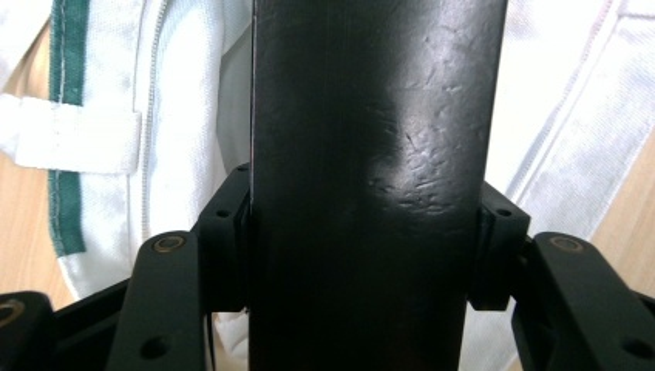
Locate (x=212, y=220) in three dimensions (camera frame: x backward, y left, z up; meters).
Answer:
(-0.074, 0.025, -0.008)

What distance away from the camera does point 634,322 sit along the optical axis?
5.2 cm

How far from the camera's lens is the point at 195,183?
0.14m

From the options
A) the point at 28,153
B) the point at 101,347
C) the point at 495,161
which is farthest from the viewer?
the point at 495,161

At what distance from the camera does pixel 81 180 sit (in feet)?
0.41

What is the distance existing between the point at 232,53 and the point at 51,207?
0.377 ft

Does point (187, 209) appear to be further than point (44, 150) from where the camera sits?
Yes

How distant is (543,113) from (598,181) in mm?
37

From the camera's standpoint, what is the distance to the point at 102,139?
0.12 metres

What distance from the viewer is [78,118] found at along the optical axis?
12.0 centimetres

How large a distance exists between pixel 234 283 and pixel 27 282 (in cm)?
23.1

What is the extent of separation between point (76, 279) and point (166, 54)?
0.09 m

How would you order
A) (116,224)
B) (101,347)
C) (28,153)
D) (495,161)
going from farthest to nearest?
(495,161) → (116,224) → (28,153) → (101,347)

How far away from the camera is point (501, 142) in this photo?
6.06 inches

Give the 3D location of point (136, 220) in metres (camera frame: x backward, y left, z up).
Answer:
(-0.139, 0.079, -0.014)

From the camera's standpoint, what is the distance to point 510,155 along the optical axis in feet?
0.50

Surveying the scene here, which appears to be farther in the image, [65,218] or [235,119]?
[235,119]

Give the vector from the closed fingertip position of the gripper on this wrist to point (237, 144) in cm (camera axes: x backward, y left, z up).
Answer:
(-7.7, 6.1, 3.1)

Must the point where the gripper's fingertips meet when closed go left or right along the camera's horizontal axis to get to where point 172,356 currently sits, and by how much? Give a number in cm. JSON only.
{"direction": "left", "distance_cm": 3.1}

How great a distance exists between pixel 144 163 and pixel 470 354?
6.20 inches

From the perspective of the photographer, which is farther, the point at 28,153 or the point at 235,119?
the point at 235,119

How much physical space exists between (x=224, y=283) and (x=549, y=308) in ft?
0.22

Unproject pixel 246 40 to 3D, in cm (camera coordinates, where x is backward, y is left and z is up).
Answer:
(-18.3, 4.4, 7.9)

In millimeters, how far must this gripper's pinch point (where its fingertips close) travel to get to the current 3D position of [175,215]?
80

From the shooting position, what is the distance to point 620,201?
0.543 ft

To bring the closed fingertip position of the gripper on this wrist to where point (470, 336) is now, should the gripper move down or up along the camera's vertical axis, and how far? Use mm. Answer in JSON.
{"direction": "down", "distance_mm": 57}

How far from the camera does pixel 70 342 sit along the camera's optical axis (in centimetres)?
6.1
